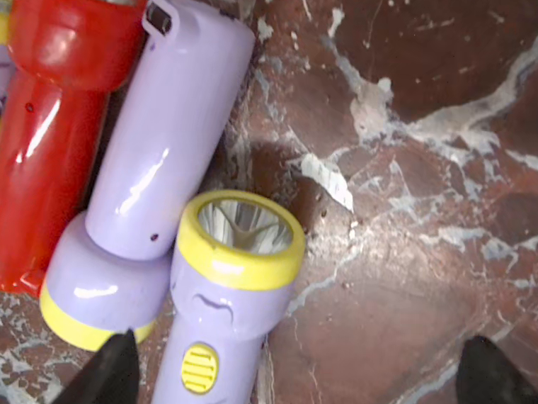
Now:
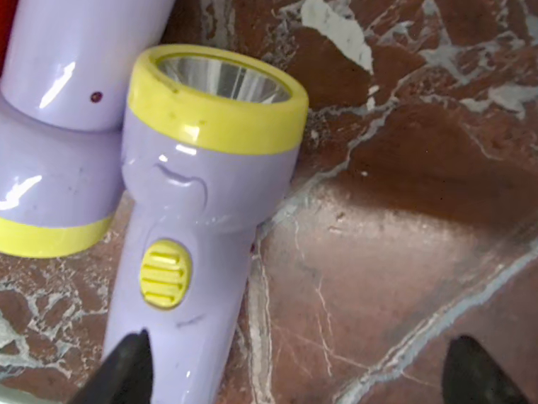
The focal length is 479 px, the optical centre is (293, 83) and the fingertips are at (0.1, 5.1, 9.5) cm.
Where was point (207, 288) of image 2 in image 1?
[229, 379]
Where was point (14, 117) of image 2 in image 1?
[95, 251]
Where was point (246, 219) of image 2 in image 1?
[260, 329]
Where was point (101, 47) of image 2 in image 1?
[159, 205]
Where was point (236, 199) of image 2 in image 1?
[254, 317]
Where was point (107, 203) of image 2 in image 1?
[157, 309]
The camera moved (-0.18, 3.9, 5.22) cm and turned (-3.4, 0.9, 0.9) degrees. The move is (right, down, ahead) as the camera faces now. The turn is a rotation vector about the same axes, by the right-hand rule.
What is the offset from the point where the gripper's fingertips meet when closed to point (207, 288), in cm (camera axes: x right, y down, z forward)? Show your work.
In image 1: (229, 379)
Lens distortion: small, but non-square pixels can throw off triangulation
Estimated depth ≈ 12.4 cm
Right of the camera ≈ -2.2 cm
Down from the camera ≈ 5.0 cm
Offset = (right, down, depth) - fingertips = (-2.2, 5.0, 12.4) - (0.1, 5.1, 9.5) = (-2.3, -0.1, 2.9) cm
Would closing now pinch that exact spot? no
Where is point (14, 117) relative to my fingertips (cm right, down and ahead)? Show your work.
In image 1: (95, 251)
Lens distortion: small, but non-square pixels can throw off triangulation
Estimated depth ≈ 12.2 cm
Right of the camera = (x - centre x) * depth / focal length = (14 - 293) * 12.2 / 479 = -7.1 cm
Down from the camera = (y - centre y) * depth / focal length = (117 - 83) * 12.2 / 479 = 0.9 cm
Offset = (right, down, depth) - fingertips = (-7.1, 0.9, 12.2) - (0.1, 5.1, 9.5) = (-7.2, -4.2, 2.7) cm
Would closing now pinch that exact spot? no
